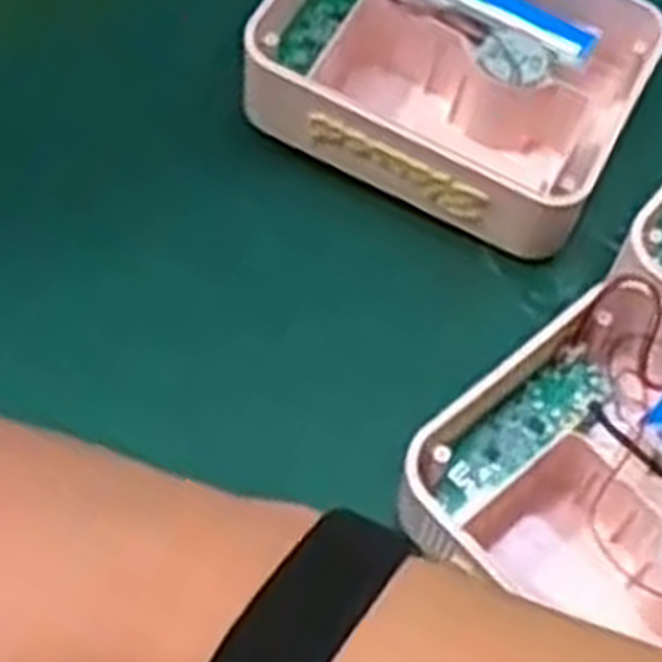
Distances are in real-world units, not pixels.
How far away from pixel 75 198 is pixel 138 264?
56 millimetres

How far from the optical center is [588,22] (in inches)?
19.68

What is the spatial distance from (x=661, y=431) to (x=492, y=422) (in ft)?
0.17

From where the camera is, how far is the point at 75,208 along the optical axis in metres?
0.76

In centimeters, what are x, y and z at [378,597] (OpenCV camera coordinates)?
(1.0, 5.5, 28.5)

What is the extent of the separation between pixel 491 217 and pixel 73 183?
34.9cm

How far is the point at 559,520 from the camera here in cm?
42.3

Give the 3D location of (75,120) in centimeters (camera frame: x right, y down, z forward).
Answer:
(-13.3, -11.1, 75.0)

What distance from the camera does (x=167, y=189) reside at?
786mm

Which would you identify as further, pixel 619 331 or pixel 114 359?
pixel 114 359

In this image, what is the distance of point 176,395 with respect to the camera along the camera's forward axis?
2.779ft

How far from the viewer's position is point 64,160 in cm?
75.2

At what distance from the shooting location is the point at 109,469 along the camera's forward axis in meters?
0.32

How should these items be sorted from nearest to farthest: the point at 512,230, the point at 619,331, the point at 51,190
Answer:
the point at 619,331 < the point at 512,230 < the point at 51,190

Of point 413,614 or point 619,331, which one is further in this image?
point 619,331

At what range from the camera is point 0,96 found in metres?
0.71

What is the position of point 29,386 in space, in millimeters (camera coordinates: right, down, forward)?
(-168, 31, 808)

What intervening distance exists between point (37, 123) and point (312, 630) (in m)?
0.50

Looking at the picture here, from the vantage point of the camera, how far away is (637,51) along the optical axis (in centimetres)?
48.7

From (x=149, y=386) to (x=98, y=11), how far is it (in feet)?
0.73

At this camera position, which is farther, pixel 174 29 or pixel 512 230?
pixel 174 29

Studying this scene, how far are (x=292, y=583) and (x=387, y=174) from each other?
22.0cm

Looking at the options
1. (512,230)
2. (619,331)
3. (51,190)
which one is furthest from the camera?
(51,190)
